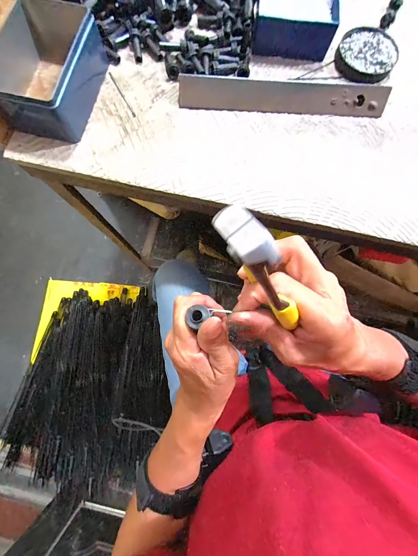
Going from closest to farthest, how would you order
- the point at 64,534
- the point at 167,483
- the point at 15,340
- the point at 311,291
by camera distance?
the point at 311,291, the point at 167,483, the point at 64,534, the point at 15,340

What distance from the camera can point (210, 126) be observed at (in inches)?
13.63

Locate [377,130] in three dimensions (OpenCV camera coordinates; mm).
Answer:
(238, -209, 352)

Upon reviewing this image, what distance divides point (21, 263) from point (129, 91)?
1.056 metres

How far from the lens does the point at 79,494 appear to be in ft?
2.707

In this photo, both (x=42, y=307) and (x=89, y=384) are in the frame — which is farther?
(x=42, y=307)

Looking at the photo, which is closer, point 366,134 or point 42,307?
point 366,134

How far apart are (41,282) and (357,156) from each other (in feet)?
4.033

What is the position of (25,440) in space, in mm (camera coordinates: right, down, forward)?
(-684, 606, 928)

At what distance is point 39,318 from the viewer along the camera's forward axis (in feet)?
3.464

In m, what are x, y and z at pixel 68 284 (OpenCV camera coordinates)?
(-0.598, 0.027, 1.057)

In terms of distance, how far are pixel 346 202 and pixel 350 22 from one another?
31.0cm

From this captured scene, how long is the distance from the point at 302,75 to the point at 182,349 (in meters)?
0.424

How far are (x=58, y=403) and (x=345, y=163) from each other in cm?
109.7

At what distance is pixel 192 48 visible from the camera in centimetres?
35.4

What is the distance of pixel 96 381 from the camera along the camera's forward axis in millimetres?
884

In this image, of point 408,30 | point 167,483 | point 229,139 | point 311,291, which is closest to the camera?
point 311,291

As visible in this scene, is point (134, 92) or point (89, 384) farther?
point (89, 384)

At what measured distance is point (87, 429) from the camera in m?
0.866

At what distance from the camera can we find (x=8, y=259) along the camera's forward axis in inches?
43.54

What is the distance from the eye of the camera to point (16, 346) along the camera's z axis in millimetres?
1038

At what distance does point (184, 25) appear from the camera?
38.1 centimetres

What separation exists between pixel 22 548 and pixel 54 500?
0.117 m
